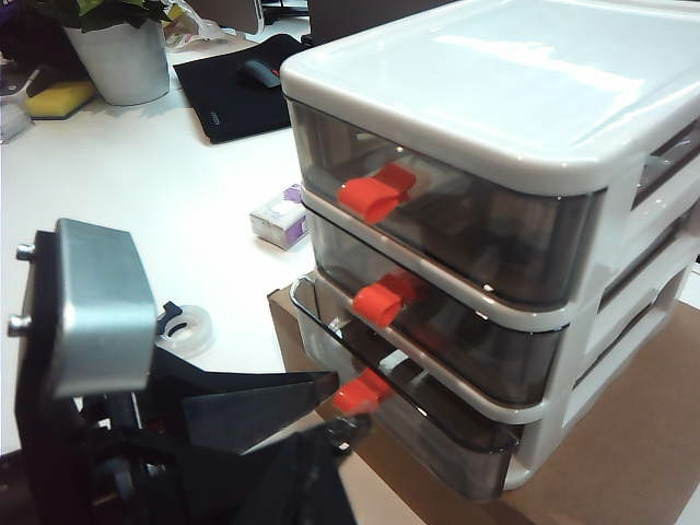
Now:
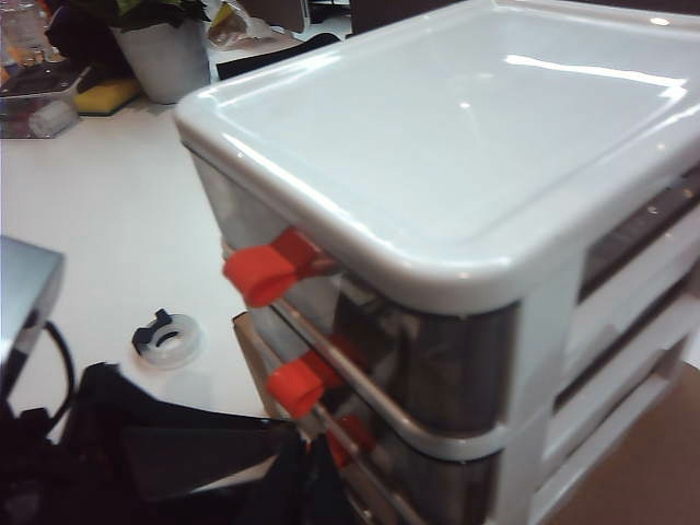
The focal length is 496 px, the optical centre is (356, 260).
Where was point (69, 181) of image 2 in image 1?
[36, 185]
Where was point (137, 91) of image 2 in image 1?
[92, 93]
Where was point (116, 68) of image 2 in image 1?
[68, 70]
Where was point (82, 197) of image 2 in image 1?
[54, 200]
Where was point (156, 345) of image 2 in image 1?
[168, 335]
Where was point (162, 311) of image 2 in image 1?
[170, 303]
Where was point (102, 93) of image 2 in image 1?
[56, 96]
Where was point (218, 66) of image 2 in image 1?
[175, 67]
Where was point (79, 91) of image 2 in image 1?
[29, 94]
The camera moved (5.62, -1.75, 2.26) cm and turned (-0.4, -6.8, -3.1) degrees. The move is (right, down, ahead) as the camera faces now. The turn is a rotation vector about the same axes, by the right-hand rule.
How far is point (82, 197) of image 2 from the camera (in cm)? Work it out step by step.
Match in image 1: (54, 200)
Lens distortion: small
With the camera's turn undone = (54, 200) rotated by (0.4, 6.8, 3.1) degrees = (133, 186)
Disparity in x = 133 - 82 = 51 px
Pixels from centre = 133 - 356 = -223 px
Depth = (focal length * move right - pixels from centre * move ahead) / disparity = (496 * 5.62 - (-223) * 2.26) / 51 = (2787.52 - (-503.98)) / 51 = 3291.5 / 51 = 64.5 cm
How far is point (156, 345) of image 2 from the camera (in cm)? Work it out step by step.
Match in image 1: (168, 335)
Lens distortion: small
With the camera's turn undone = (168, 335) rotated by (0.4, 6.8, 3.1) degrees = (229, 320)
Disparity in x = 229 - 156 = 73 px
Pixels from centre = 229 - 356 = -127 px
Depth = (focal length * move right - pixels from centre * move ahead) / disparity = (496 * 5.62 - (-127) * 2.26) / 73 = (2787.52 - (-287.02)) / 73 = 3074.54 / 73 = 42.1 cm
